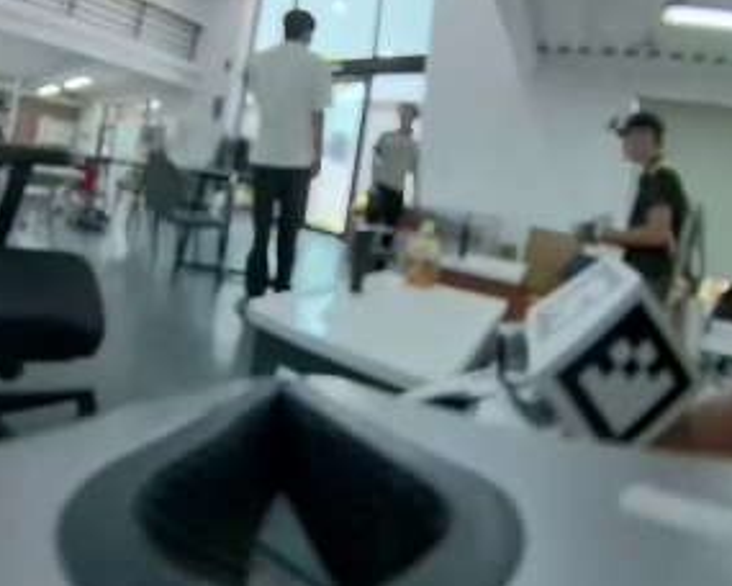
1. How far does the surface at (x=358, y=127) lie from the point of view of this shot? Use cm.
493.5 cm
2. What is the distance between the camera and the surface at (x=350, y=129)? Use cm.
498.3 cm
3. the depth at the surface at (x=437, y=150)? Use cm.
429.4 cm
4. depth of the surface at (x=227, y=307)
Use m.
2.047 m
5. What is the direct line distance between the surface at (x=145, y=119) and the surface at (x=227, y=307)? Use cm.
540.0 cm
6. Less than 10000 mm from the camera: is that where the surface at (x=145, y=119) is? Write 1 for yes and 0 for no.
1
